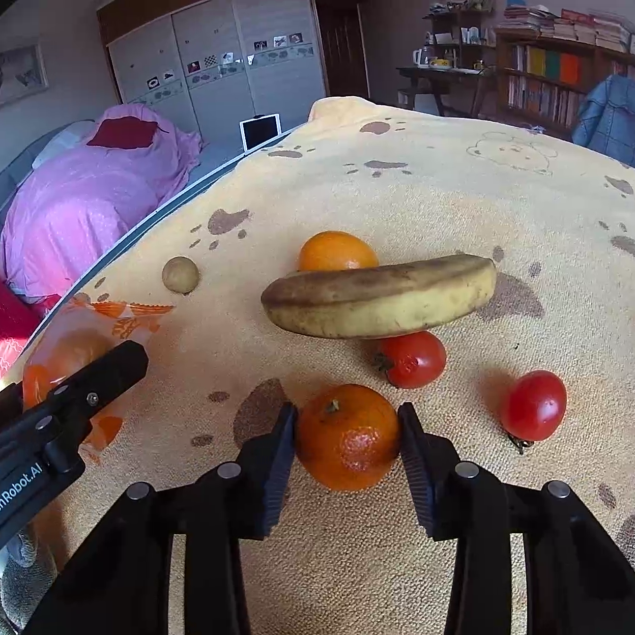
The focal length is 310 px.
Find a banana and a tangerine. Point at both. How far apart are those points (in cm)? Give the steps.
Banana: pixel (395, 299), depth: about 10.9 cm
Tangerine: pixel (347, 439), depth: about 9.5 cm
Gap across the image: about 4.8 cm
Depth gap = 10.9 - 9.5 = 1.4 cm
Straight-line distance = sqrt(gap across the image^2 + depth gap^2) = sqrt(4.8^2 + 1.4^2) = 5.0 cm
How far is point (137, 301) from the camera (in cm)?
20.7
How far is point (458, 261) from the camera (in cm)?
12.3
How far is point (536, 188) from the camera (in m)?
0.22
